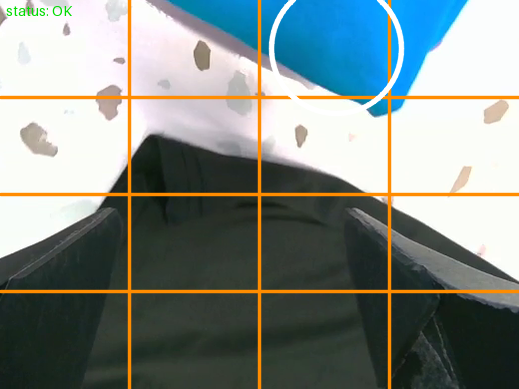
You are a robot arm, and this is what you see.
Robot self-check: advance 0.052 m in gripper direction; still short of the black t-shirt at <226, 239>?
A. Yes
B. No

B

